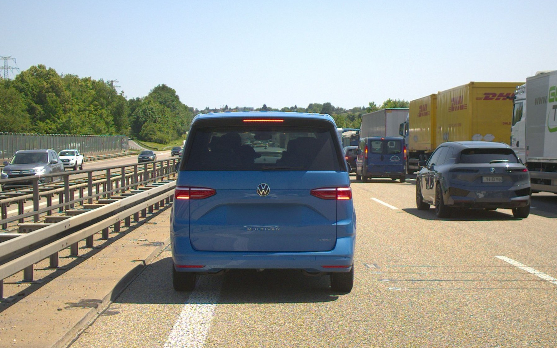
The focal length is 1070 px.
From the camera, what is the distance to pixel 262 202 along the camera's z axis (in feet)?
34.0

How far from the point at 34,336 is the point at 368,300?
355cm

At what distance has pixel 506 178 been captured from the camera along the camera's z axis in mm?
22482

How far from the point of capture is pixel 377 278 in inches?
498

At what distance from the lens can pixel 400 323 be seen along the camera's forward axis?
943 centimetres

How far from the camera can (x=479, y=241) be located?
17.9m

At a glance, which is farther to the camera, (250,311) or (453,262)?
(453,262)

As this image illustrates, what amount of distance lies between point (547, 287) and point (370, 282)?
1.97 meters

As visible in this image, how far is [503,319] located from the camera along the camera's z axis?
382 inches

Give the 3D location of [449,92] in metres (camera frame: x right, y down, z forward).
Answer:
(7.78, -3.67, 48.70)

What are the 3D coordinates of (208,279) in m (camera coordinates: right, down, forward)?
(-0.74, 1.10, 11.34)

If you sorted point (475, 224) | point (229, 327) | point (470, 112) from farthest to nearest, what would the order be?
point (470, 112) → point (475, 224) → point (229, 327)

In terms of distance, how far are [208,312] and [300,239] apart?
1141 millimetres

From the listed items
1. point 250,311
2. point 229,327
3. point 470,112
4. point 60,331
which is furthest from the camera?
point 470,112

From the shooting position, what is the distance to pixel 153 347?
327 inches

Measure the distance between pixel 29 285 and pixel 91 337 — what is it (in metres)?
2.60

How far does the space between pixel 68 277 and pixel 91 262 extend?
1.53 meters

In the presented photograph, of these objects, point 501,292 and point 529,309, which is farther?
point 501,292

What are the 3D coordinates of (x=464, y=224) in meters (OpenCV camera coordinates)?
(3.80, 1.02, 21.92)

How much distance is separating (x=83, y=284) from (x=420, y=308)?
139 inches

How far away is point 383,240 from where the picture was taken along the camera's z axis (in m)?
18.0

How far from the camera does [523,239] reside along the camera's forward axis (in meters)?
18.5

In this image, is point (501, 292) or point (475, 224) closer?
point (501, 292)
